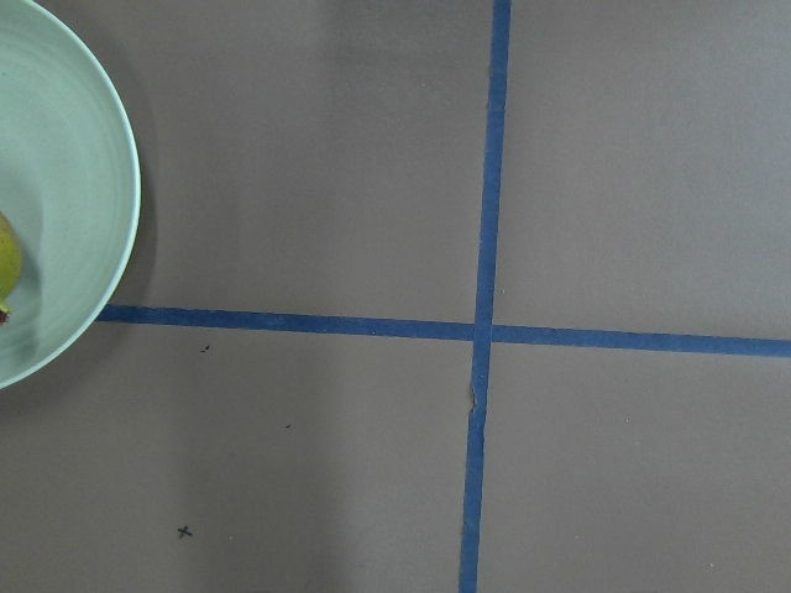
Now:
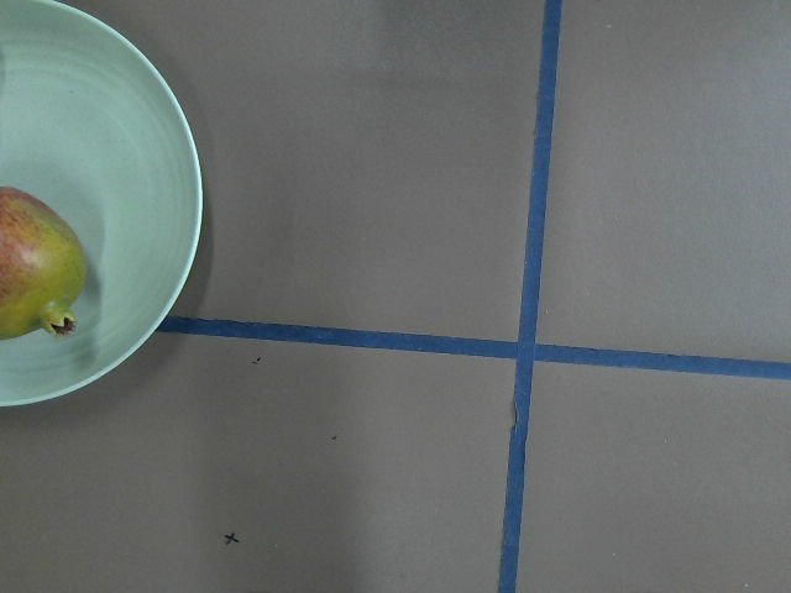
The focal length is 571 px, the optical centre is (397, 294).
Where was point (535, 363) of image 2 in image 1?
[493, 345]
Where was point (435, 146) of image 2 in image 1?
[385, 123]
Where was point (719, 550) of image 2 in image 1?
[684, 530]
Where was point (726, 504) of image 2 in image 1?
[690, 484]
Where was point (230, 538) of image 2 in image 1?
[183, 531]
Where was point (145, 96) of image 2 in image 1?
[78, 77]
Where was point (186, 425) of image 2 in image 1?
[134, 417]
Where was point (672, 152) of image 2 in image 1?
[630, 124]
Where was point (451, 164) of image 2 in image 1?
[402, 142]
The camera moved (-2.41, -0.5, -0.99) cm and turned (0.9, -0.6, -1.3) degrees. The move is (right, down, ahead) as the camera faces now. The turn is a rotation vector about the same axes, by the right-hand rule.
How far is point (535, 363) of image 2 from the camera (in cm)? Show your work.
Match in image 1: (493, 345)
Lens distortion: small
Corrected for the turn = (493, 345) rotated by (-0.9, 0.6, 1.3) degrees = (498, 356)
Disparity in x = 498 - 535 = -37 px
Pixels from centre = 498 - 397 = 101 px
Depth = (focal length × move right - pixels from centre × move ahead) / disparity = (571 × (-2.41) - 101 × (-0.99)) / (-37) = (-1376.11 - (-99.99)) / (-37) = -1276.12 / (-37) = 34.5 cm
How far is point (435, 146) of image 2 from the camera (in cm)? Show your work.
Match in image 1: (385, 123)
Lens distortion: small
Corrected for the turn = (385, 123) rotated by (-0.9, 0.6, 1.3) degrees = (395, 133)
Disparity in x = 395 - 435 = -40 px
Pixels from centre = 395 - 397 = -2 px
Depth = (focal length × move right - pixels from centre × move ahead) / disparity = (571 × (-2.41) - (-2) × (-0.99)) / (-40) = (-1376.11 - 1.98) / (-40) = -1378.09 / (-40) = 34.5 cm
